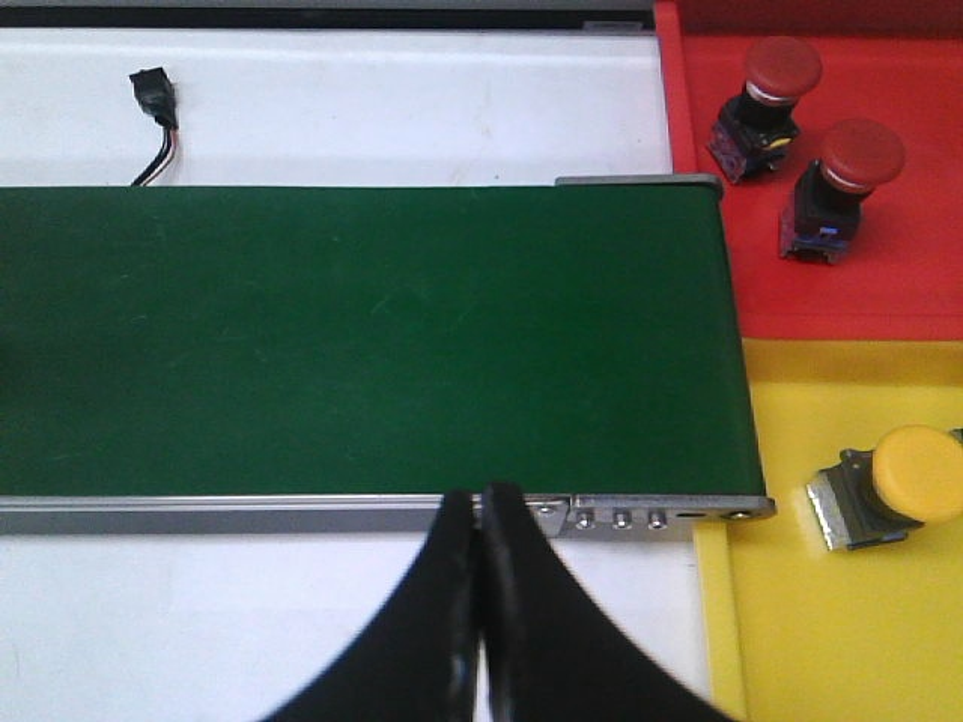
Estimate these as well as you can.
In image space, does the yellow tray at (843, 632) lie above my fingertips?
no

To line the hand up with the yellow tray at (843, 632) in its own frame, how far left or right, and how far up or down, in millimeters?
158 mm right and 165 mm down

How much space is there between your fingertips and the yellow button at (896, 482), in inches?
9.0 in

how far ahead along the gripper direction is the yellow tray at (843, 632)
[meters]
0.168 m

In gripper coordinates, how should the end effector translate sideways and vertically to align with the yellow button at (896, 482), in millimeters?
155 mm right and 78 mm down

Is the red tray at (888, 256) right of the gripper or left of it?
right

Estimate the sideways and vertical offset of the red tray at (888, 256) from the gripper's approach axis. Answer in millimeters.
221 mm right and 28 mm down

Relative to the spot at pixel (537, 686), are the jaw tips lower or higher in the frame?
higher

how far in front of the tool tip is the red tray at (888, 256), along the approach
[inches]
12.0 in

